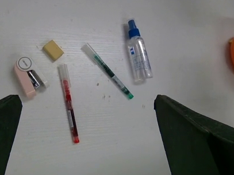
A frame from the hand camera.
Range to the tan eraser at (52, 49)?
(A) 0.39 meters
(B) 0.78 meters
A
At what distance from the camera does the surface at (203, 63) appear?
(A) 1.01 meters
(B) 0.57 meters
B
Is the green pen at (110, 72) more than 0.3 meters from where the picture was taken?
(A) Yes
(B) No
A
